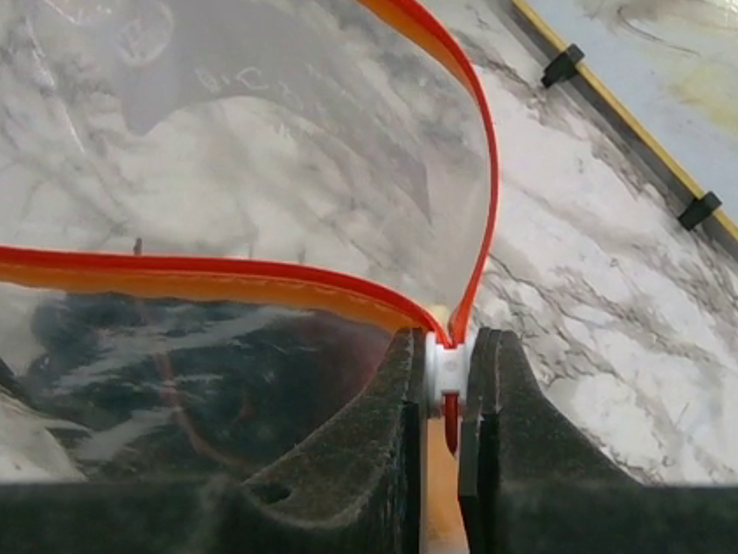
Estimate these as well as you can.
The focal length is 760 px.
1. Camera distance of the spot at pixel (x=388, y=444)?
The z-distance from the camera to the spot at pixel (x=388, y=444) is 0.09 meters.
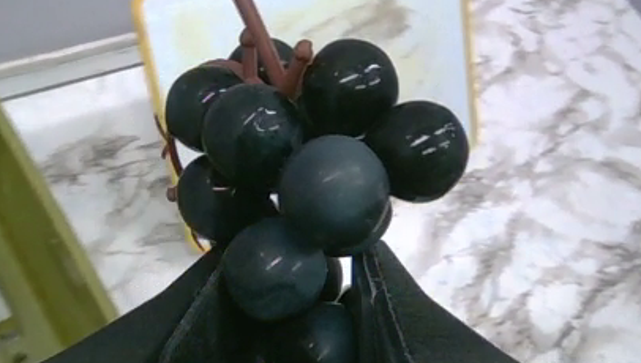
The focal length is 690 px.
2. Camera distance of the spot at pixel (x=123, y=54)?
The z-distance from the camera to the spot at pixel (x=123, y=54) is 0.64 meters.
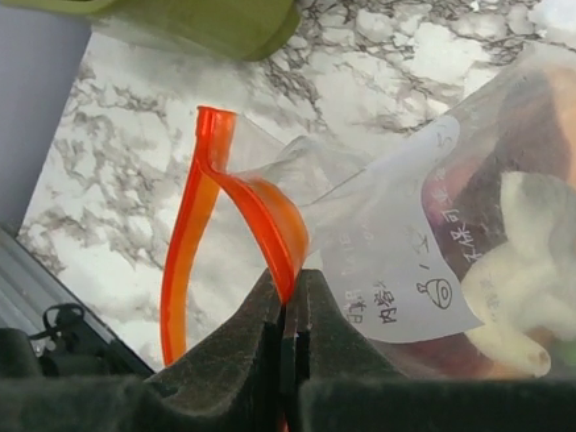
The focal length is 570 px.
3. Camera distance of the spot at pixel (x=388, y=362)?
The z-distance from the camera to the spot at pixel (x=388, y=362) is 0.08 meters.
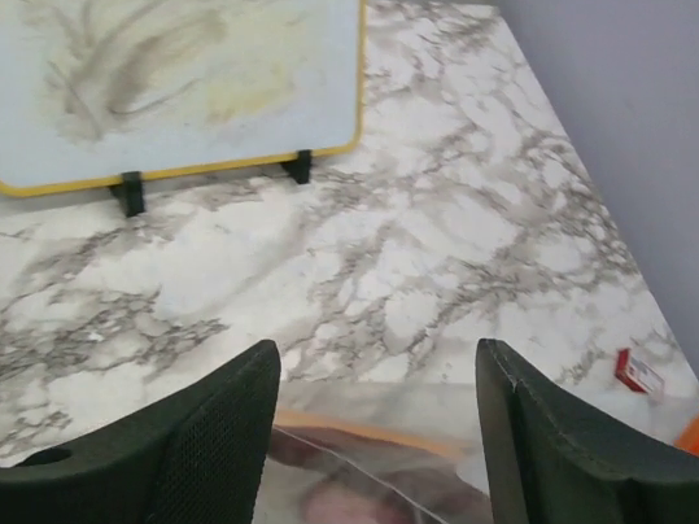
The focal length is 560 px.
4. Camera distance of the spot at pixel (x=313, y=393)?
The z-distance from the camera to the spot at pixel (x=313, y=393) is 0.45 meters.
